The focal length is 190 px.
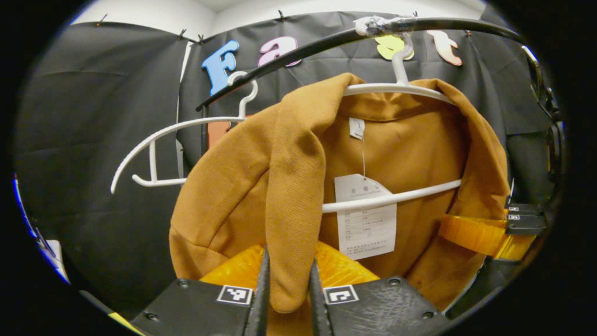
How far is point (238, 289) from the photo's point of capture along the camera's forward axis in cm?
6.2

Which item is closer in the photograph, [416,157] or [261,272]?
[261,272]

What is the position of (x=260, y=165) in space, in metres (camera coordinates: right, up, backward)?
(-0.024, 0.002, -0.116)

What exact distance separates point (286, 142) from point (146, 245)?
91.4 cm

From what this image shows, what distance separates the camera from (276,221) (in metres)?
0.102

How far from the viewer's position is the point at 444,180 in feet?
0.418

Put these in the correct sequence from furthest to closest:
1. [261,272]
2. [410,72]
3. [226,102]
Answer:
[226,102], [410,72], [261,272]

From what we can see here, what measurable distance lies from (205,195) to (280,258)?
2.62 inches

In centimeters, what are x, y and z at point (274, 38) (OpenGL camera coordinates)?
(-10.2, 67.2, -64.2)

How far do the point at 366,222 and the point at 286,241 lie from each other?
0.070 metres

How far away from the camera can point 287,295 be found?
8.5 centimetres

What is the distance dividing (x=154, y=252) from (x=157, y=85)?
90.3cm

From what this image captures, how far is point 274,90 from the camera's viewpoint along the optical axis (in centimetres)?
66.7

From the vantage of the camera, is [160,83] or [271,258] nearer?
[271,258]

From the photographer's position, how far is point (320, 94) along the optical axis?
4.29 inches

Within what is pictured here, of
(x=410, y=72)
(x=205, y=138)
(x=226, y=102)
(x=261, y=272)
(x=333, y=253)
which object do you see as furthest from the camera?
(x=226, y=102)

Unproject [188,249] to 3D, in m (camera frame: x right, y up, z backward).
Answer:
(-0.081, -0.070, -0.107)

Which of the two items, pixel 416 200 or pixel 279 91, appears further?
pixel 279 91

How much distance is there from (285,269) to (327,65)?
28.96 inches

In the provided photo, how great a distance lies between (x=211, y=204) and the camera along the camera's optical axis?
11.1 centimetres

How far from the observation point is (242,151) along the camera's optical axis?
11.4 centimetres

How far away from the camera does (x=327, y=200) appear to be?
13.2 centimetres

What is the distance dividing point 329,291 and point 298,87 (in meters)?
0.713
